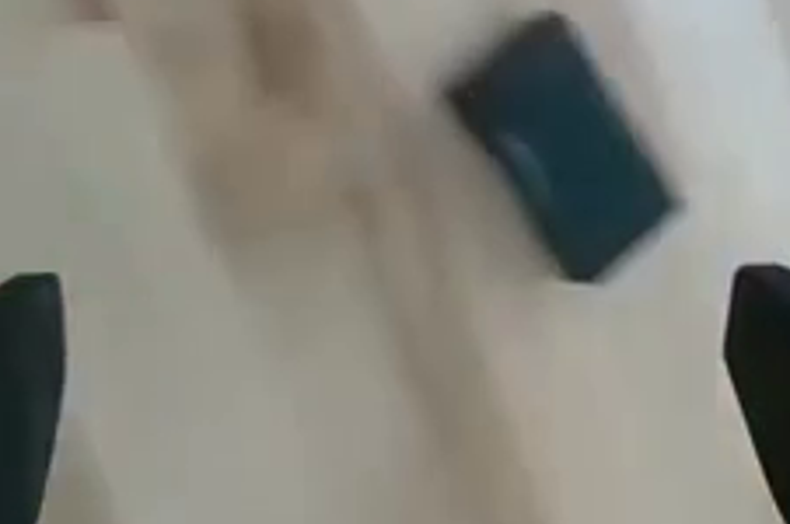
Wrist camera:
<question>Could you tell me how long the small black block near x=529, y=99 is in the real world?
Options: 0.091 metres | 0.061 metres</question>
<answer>0.061 metres</answer>
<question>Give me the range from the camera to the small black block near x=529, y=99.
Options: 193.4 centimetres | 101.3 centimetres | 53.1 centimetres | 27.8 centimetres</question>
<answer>27.8 centimetres</answer>
